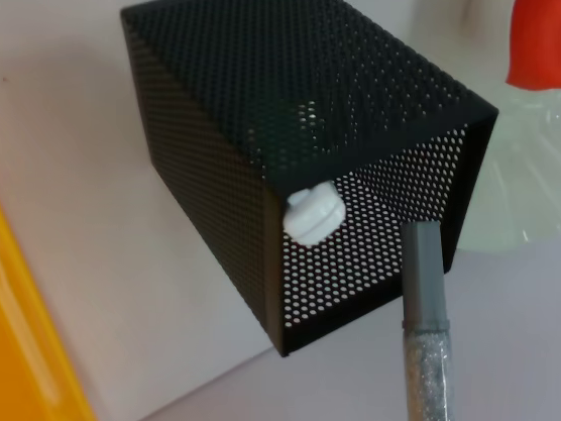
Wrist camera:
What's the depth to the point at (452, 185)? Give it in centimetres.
19.4

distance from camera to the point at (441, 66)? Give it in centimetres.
31.3

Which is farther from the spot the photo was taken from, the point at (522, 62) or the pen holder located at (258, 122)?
point at (522, 62)

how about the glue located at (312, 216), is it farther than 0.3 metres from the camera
No.

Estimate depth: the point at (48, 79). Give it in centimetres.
21.0

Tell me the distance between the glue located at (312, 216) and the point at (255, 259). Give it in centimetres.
3.7

